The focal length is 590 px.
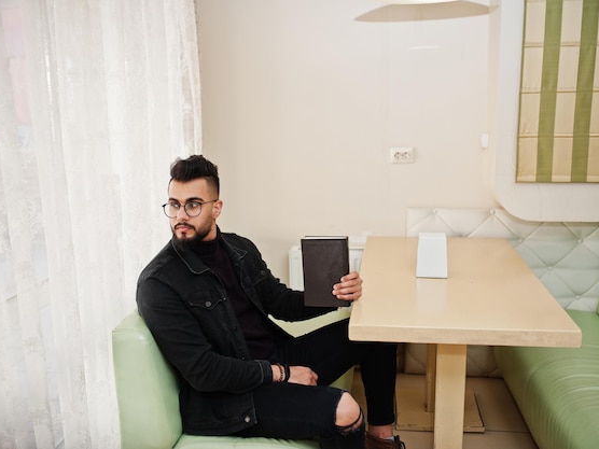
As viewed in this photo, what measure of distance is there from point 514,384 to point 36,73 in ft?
7.30

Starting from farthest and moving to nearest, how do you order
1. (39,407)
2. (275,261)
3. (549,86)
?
(275,261), (549,86), (39,407)

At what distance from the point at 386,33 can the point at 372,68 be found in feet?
0.57

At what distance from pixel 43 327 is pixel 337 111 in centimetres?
177

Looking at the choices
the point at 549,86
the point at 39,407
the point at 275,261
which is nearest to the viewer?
the point at 39,407

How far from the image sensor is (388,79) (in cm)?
290

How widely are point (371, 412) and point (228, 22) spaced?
2.00 m

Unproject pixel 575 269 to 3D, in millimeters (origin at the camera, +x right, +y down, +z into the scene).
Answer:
(1339, 219, 2866)

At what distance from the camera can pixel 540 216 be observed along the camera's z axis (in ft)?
9.14

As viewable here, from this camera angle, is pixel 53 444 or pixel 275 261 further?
pixel 275 261

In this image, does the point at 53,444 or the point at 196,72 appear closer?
the point at 53,444

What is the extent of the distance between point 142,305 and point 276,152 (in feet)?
4.90

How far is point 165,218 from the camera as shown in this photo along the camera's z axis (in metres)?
2.45

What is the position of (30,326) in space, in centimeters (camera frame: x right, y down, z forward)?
(-77, 29, 167)

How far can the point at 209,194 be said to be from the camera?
6.28 ft

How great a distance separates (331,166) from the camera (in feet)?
9.93

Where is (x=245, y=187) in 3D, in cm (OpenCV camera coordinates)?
(-29, -19, 310)

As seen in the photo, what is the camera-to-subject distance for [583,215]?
2.76 meters

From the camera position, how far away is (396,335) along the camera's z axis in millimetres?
1711

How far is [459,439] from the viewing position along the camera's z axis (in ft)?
6.66

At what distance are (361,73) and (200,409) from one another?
1840 millimetres

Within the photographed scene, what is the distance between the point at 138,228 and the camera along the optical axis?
216 cm

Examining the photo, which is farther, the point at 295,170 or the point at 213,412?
the point at 295,170
